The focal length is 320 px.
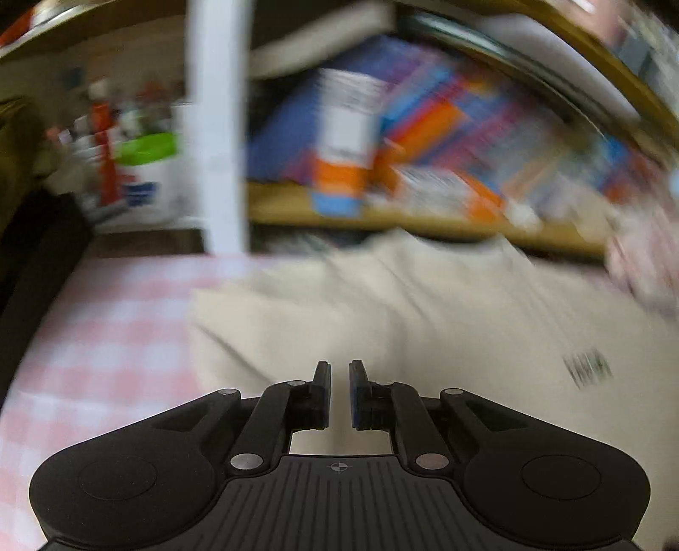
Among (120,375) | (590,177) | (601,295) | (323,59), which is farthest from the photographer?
(590,177)

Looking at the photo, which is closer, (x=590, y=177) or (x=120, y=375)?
(x=120, y=375)

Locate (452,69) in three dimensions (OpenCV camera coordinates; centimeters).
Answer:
(12.9, -24.7, 27.9)

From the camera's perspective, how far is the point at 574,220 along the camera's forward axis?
388mm

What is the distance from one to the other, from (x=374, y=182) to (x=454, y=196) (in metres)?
0.091

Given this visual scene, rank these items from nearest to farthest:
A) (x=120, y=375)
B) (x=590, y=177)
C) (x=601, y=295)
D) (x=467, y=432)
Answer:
(x=467, y=432) < (x=120, y=375) < (x=601, y=295) < (x=590, y=177)

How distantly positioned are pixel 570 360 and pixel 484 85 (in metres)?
0.318

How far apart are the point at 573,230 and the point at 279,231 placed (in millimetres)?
422

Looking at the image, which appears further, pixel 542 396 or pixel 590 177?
pixel 590 177

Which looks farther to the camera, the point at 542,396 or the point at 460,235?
the point at 460,235

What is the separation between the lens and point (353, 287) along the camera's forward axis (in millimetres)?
267

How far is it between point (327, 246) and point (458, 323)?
15.8 centimetres

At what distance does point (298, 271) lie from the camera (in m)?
0.279

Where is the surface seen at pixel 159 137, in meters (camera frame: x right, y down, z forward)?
(-0.210, -0.174, 0.292)

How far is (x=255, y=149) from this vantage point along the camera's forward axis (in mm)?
327

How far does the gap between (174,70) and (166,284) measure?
34.7 cm

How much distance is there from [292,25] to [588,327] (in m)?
0.433

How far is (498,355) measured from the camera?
0.224 meters

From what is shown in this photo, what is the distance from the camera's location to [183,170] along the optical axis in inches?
12.17

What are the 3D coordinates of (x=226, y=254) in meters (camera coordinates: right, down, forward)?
(-0.111, -0.031, 0.296)

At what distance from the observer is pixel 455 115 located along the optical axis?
313 millimetres

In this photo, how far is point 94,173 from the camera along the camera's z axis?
0.287 m

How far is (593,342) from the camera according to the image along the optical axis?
241 mm
